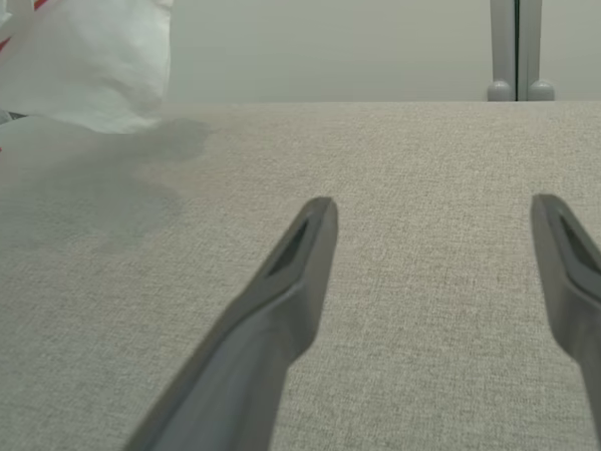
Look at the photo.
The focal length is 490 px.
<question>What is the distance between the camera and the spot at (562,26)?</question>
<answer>~63.0 centimeters</answer>
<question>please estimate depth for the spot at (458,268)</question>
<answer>~25.3 centimeters</answer>
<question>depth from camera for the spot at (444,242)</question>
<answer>~27.2 centimeters</answer>
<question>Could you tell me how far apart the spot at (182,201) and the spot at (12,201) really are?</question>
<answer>~16.0 centimeters</answer>
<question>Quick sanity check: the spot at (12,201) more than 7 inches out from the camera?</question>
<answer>Yes</answer>
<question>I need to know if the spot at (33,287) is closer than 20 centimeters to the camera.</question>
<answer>No</answer>
